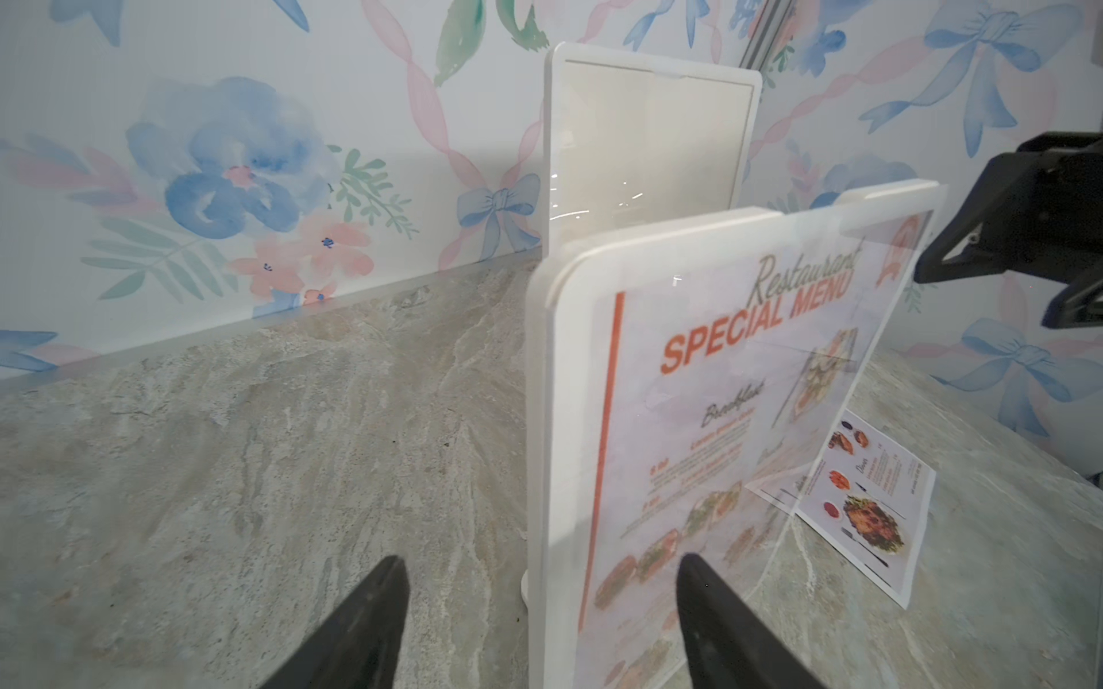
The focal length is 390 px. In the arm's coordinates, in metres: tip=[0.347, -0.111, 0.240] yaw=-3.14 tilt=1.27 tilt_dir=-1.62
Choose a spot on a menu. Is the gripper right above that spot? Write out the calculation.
Menu: pixel (741, 343)
Where the gripper would land: (521, 620)
Offset right in the image ≈ 0.061 m
Offset up in the image ≈ 0.058 m
Image right, in the arm's axes = (cos(yaw), sin(yaw)) = (cos(-3.14), sin(-3.14)) = (-1.000, -0.002)
Image up, in the arm's axes = (-sin(yaw), cos(yaw)) = (0.002, -1.000)
Move = offset right * image right + offset up * image up = 0.061 * (-1.000, -0.002) + 0.058 * (0.002, -1.000) = (-0.061, -0.058) m
New position = tip + move = (0.347, -0.111) + (-0.061, -0.058) = (0.286, -0.169) m
Length of the move = sqrt((-0.061)^2 + (-0.058)^2) = 0.084 m
Lined up (within 0.02 m)? 0.084 >= 0.02, so no
